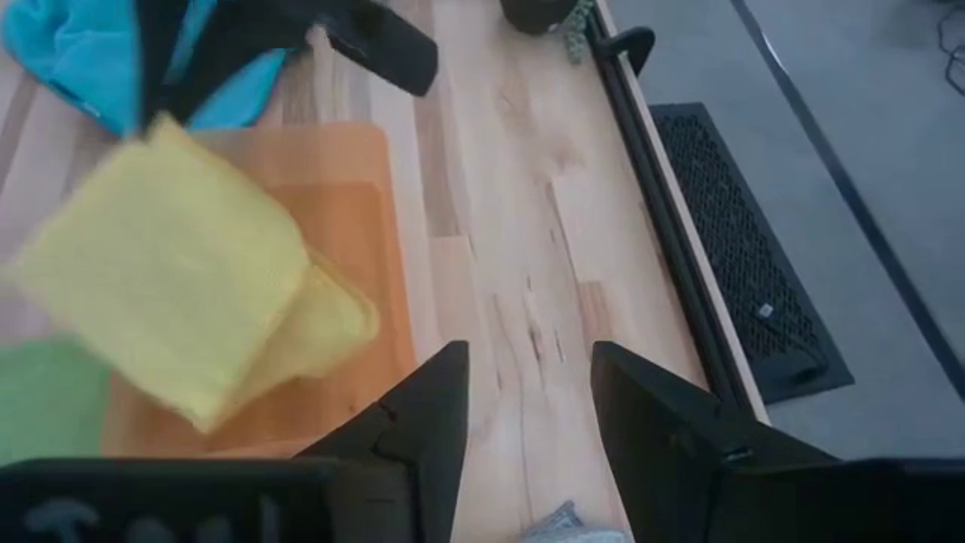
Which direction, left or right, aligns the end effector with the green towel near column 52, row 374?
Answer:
Left
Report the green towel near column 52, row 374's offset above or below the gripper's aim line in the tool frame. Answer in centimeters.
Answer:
12.8 centimeters down
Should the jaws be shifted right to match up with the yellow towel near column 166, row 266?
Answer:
No
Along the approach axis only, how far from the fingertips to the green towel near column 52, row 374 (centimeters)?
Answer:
Approx. 19.4 centimeters
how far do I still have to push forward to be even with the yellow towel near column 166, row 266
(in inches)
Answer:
Approx. 4.4 inches
